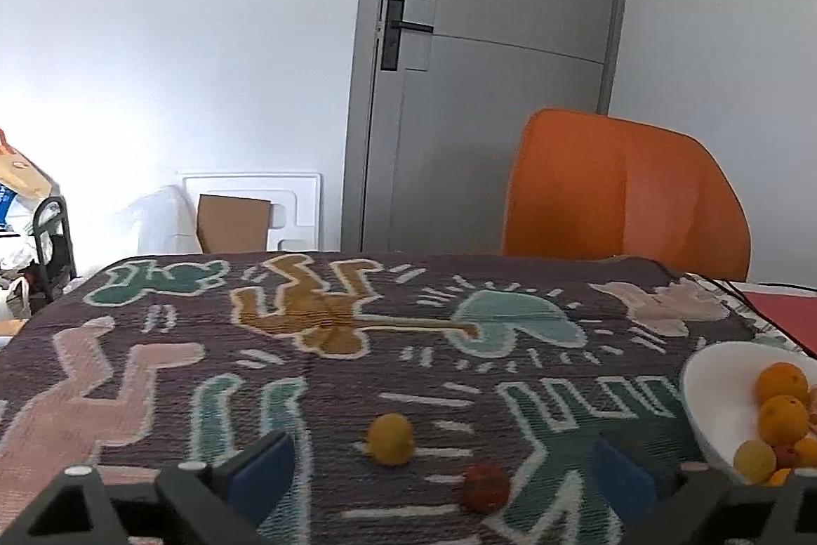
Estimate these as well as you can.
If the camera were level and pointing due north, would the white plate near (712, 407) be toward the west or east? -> east
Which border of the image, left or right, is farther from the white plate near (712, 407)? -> left
